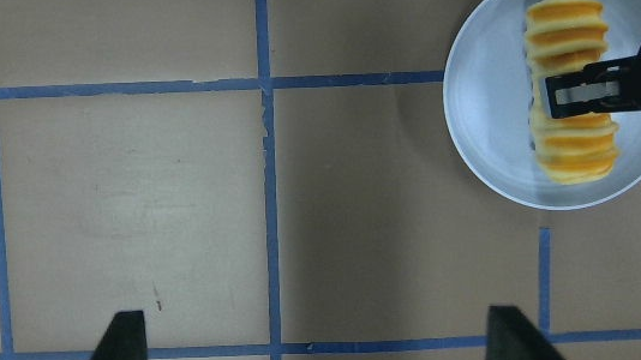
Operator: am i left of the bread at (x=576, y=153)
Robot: yep
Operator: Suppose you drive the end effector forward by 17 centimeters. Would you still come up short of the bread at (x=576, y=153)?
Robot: yep
